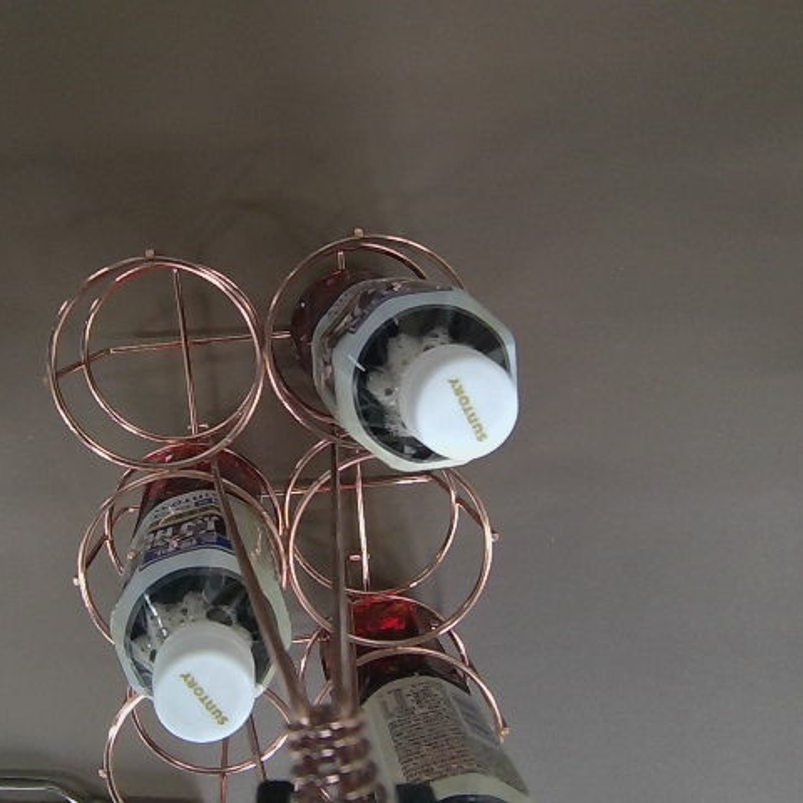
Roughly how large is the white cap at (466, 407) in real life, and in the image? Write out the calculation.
Real span ~ 3.6 cm
Endpoints: (406, 368), (508, 435)
Apparent span = sqrt((508 - 406)**2 + (435 - 368)**2) = 122 px
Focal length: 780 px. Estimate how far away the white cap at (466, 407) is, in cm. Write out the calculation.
Distance = focal length * real span / apparent span = 780 * 3.6 / 122 = 23.0 cm
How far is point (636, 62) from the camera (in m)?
0.40
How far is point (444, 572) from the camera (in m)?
0.45
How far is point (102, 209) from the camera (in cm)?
42.9
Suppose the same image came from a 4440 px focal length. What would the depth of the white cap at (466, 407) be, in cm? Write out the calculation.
Distance = focal length * real span / apparent span = 4440 * 3.6 / 122 = 131.0 cm
